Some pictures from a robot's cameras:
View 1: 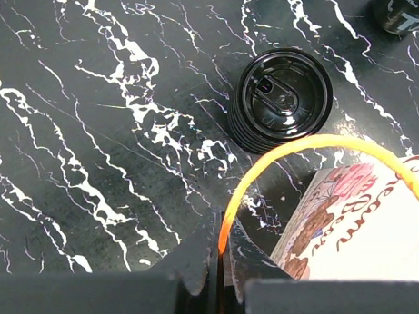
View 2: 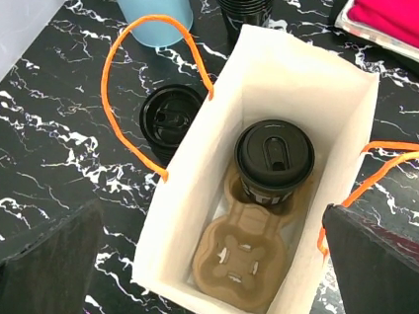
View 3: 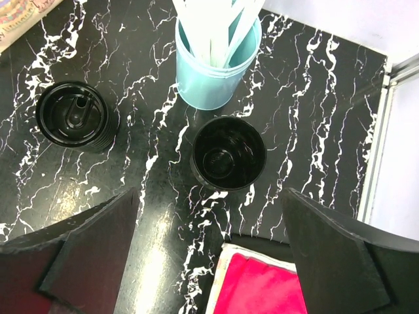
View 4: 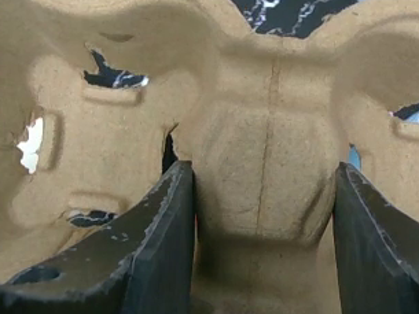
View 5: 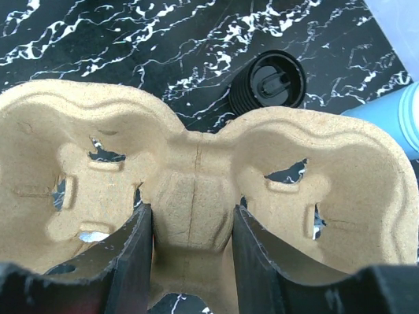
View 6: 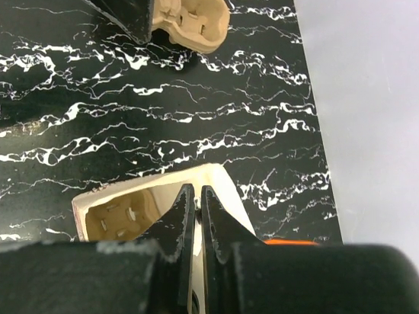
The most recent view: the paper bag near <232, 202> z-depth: 25.0 centimetres.
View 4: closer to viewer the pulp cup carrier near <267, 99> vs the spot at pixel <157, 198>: The spot at pixel <157, 198>.
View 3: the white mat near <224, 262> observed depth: 40.4 centimetres.
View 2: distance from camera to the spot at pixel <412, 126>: 54.0 centimetres.
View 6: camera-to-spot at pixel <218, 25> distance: 51.7 centimetres.
